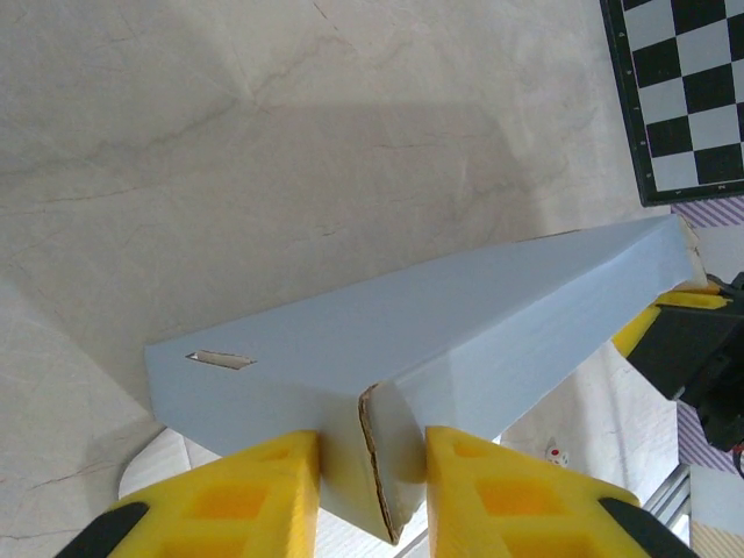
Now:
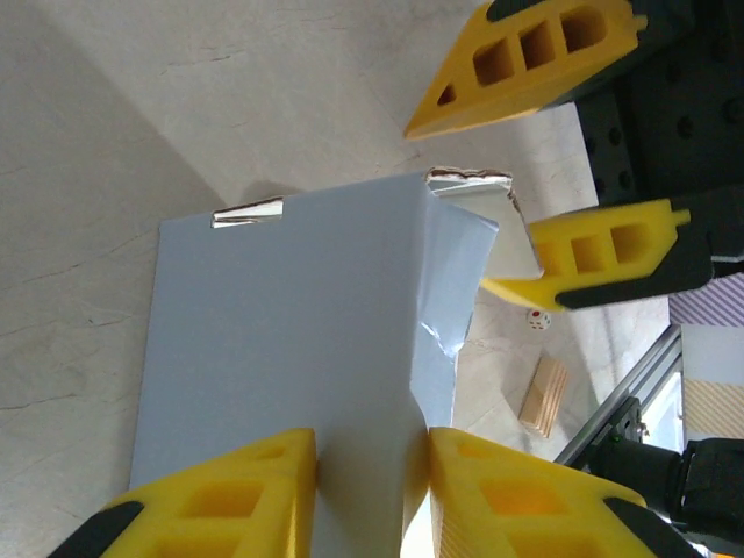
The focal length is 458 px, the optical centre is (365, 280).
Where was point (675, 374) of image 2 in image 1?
[684, 517]
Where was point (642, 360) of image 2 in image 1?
[651, 499]
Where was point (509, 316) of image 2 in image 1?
[533, 451]
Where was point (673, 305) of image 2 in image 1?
[682, 442]
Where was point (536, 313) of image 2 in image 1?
[555, 451]
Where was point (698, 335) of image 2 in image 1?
[706, 477]
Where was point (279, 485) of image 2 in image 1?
on the gripper
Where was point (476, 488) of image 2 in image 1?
on the gripper
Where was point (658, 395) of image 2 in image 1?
hidden
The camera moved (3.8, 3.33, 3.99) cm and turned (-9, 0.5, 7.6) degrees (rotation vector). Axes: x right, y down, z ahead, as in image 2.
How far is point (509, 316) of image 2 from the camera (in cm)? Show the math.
Same point in image 1: (533, 451)
Lens distortion: small
With the camera's turn undone = (533, 451) rotated by (9, -0.5, -7.6) degrees = (537, 351)
Parallax in y = 351 - 316 = 35 px
Pixels from centre = 351 - 280 = 71 px
Depth = (focal length * move down - pixels from centre * move ahead) / parallax = (458 * 3.33 - 71 * 3.99) / 35 = (1525.14 - 283.29) / 35 = 1241.85 / 35 = 35.5 cm
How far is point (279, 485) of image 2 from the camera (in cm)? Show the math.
Same point in image 1: it moves with the camera, so can't triangulate
Depth by eye ~ 6.8 cm
